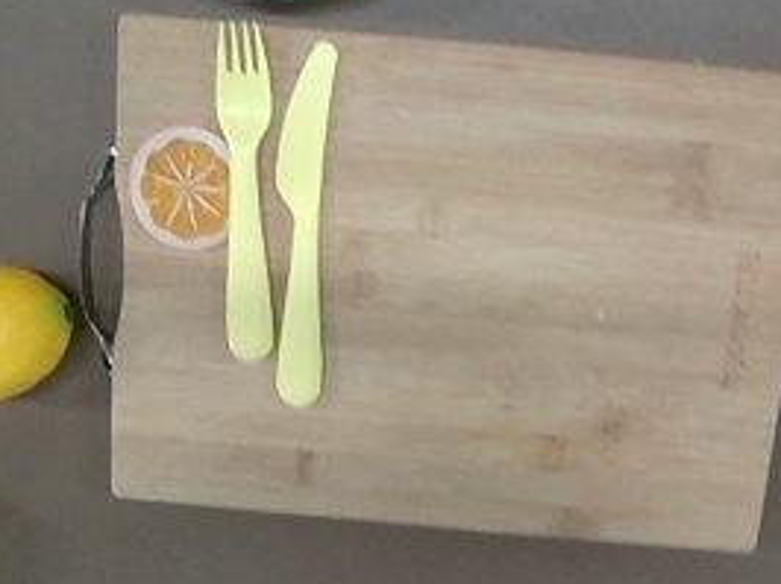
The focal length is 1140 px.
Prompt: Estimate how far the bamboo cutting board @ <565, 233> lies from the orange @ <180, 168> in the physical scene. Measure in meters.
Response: 0.184

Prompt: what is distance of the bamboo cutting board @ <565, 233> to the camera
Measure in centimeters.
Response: 54.3

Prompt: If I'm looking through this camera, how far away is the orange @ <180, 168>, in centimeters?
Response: 53.5

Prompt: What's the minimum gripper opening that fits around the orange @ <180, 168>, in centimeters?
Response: 4.7

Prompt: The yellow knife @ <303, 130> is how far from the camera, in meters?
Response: 0.530

